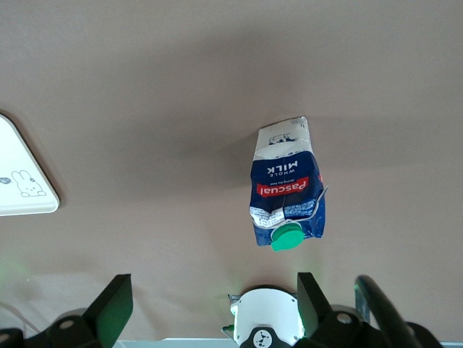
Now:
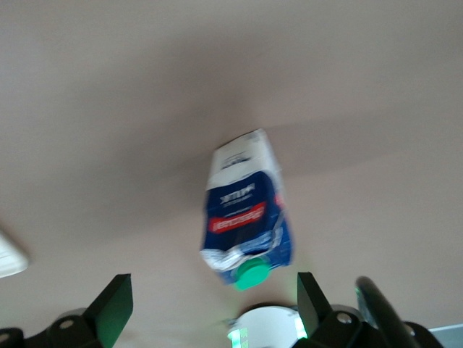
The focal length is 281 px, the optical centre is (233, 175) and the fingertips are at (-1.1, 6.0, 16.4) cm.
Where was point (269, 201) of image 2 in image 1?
[313, 177]
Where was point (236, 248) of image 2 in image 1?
[280, 210]
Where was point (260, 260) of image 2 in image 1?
[298, 226]
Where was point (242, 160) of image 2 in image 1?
[288, 140]
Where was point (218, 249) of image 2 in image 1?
[262, 209]
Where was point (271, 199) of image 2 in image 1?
[316, 175]
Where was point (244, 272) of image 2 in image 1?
[282, 235]
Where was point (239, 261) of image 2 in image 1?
[281, 223]
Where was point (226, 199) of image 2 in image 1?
[273, 170]
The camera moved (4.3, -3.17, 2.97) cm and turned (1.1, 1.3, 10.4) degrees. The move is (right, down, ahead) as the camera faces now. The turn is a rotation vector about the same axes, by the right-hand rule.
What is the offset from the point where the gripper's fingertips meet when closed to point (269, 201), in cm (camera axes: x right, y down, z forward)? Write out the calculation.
In image 1: (313, 177)
Lens distortion: small
Without the rotation = (313, 177) rotated by (-1.1, -1.3, -10.4) degrees = (306, 169)
Parallax in x = 306 - 269 = 37 px
Pixels from centre = 306 - 233 = 73 px
Depth = (focal length · move right - pixels from centre · move ahead) / parallax = (281 · 4.3 - 73 · 2.97) / 37 = (1208.3 - 216.81) / 37 = 991.49 / 37 = 26.8 cm
Right of the camera = (x - centre x) · depth / focal length = (269 - 233) · 26.8 / 281 = 3.4 cm
Down from the camera = (y - centre y) · depth / focal length = (201 - 175) · 26.8 / 281 = 2.5 cm
Offset = (right, down, depth) - fingertips = (3.4, 2.5, 26.8) - (-1.1, 6.0, 16.4) = (4.5, -3.5, 10.4) cm
If I closed now, would that point be between the fingertips? no
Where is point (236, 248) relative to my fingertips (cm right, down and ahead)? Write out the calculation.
In image 1: (280, 210)
Lens distortion: small
Without the rotation = (280, 210) rotated by (-1.1, -1.3, -10.4) degrees = (280, 207)
Parallax in x = 280 - 236 = 44 px
Pixels from centre = 280 - 233 = 47 px
Depth = (focal length · move right - pixels from centre · move ahead) / parallax = (281 · 4.3 - 47 · 2.97) / 44 = (1208.3 - 139.59) / 44 = 1068.71 / 44 = 24.3 cm
Right of the camera = (x - centre x) · depth / focal length = (236 - 233) · 24.3 / 281 = 0.3 cm
Down from the camera = (y - centre y) · depth / focal length = (248 - 175) · 24.3 / 281 = 6.3 cm
Offset = (right, down, depth) - fingertips = (0.3, 6.3, 24.3) - (-1.1, 6.0, 16.4) = (1.4, 0.3, 7.9) cm
If I closed now, would that point be between the fingertips? no
